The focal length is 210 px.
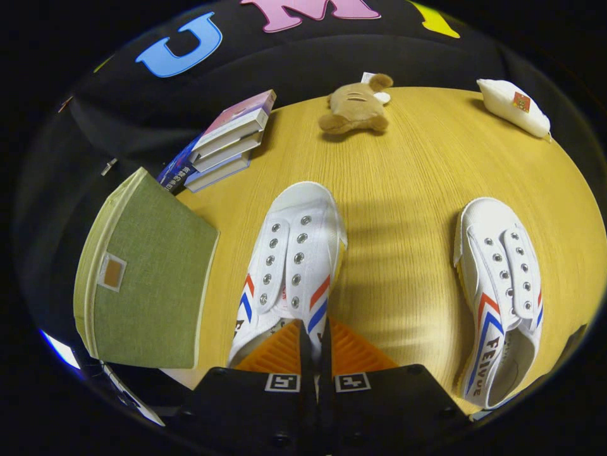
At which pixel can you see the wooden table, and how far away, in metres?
(413, 208), 0.210 metres

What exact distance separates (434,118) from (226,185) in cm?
44.9

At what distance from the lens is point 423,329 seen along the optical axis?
138 millimetres

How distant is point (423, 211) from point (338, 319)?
16.0cm

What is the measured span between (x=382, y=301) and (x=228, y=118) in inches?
19.16

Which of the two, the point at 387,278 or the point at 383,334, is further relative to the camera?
the point at 387,278

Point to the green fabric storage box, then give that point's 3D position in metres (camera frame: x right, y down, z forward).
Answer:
(145, 278), at (-0.180, 0.062, 0.178)

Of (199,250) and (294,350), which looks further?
(199,250)

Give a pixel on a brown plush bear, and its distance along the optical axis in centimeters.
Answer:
[356, 108], 28.7 centimeters

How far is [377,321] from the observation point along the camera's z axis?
0.522 feet

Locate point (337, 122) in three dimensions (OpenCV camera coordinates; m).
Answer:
(0.053, -0.198, 0.296)

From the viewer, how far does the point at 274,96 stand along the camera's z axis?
1.498ft

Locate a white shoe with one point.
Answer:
(290, 266)

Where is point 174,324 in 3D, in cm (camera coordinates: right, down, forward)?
(-16.4, 13.4, 19.6)

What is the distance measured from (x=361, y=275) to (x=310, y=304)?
0.083m

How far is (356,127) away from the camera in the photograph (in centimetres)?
30.8

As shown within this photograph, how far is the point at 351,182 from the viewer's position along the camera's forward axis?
271mm

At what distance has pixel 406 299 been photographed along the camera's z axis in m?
0.160

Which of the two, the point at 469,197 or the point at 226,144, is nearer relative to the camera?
the point at 469,197

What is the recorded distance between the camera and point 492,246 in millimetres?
124

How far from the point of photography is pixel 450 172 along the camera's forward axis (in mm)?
216

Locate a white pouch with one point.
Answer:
(513, 106)
